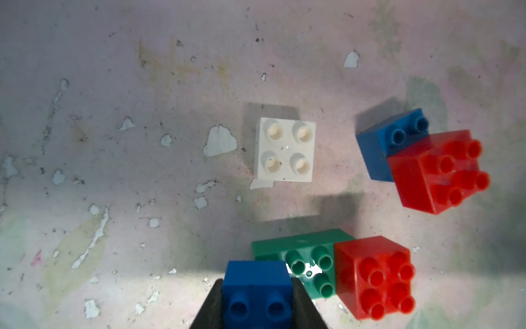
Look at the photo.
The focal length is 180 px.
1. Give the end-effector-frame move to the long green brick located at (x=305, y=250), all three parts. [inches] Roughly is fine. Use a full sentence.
In the end effector's own frame, reaching the long green brick located at (x=305, y=250) takes a move of 1 inch right, 0 inches up and 1 inch forward.
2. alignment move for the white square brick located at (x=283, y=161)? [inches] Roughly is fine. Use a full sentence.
To point right at the white square brick located at (x=283, y=161), I need to shift 1 inch right and 2 inches up.
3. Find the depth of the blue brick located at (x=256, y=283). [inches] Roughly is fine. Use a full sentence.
The blue brick located at (x=256, y=283) sits 3 inches from the camera.
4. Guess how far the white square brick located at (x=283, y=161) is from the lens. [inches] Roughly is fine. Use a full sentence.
The white square brick located at (x=283, y=161) lies at roughly 4 inches from the camera.
